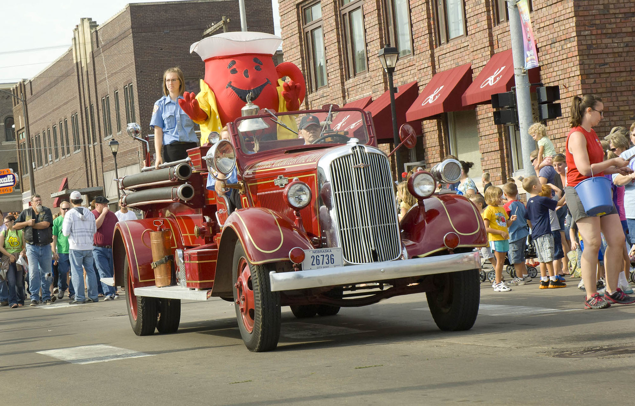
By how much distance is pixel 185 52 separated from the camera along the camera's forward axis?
40062 millimetres

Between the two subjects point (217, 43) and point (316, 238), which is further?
point (217, 43)

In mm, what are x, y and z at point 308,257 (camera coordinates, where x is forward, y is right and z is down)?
(7117, -75, 447)

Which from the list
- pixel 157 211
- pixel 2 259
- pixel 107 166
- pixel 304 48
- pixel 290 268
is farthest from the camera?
pixel 107 166

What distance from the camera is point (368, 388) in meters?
5.48

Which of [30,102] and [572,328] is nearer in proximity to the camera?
[572,328]

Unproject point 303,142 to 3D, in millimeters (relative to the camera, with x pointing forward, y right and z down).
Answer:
(8828, -148, -619)

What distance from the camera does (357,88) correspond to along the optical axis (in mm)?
23828

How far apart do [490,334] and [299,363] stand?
1840mm

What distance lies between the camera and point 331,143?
28.3 ft

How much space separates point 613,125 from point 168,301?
980cm

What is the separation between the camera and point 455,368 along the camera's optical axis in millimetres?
5914

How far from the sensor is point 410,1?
69.5 ft

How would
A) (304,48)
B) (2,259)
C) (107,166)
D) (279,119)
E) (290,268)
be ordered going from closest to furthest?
(290,268)
(279,119)
(2,259)
(304,48)
(107,166)

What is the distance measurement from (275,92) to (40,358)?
4030mm

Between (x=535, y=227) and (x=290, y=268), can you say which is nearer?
(x=290, y=268)

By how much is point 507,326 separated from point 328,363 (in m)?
2.22

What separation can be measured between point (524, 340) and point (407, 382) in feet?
6.06

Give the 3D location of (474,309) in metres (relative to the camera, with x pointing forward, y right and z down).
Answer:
(7.74, 1.41, 0.96)

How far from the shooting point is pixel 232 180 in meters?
8.48

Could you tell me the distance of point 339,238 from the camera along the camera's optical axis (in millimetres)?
7305

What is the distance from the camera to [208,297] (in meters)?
8.21

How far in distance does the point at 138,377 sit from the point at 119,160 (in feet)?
119
